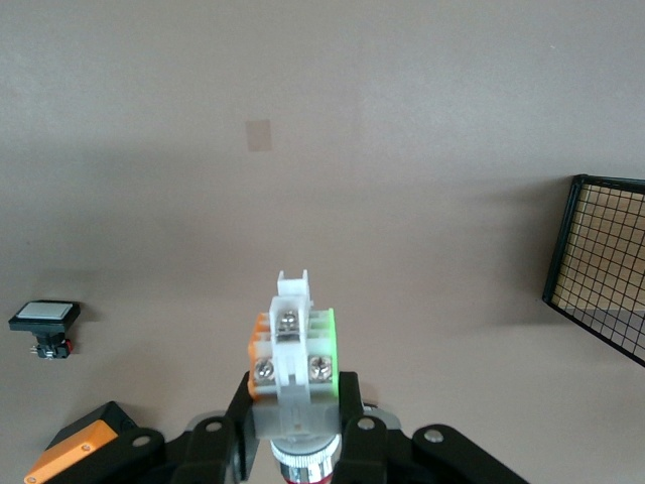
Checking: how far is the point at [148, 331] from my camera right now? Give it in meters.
Around 0.427 meters.
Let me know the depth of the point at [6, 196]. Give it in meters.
Looks like 0.368 meters.
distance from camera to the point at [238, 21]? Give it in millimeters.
I'd say 348 millimeters.
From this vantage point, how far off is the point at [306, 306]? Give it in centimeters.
Approximately 14.3 centimeters.
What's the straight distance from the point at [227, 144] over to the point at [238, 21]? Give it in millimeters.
About 109 millimeters.
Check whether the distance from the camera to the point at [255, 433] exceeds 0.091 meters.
Yes.
